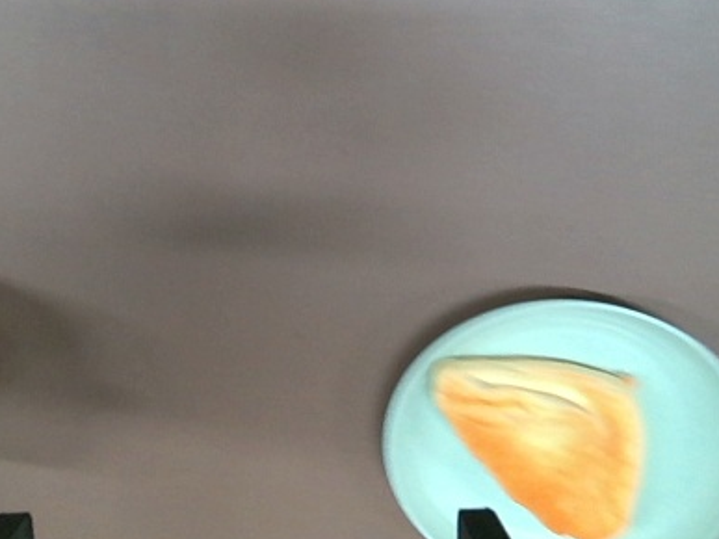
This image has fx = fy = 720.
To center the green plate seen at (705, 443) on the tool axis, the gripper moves 0.24 m right and 0.08 m down.
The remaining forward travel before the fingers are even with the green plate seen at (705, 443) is 0.24 m.
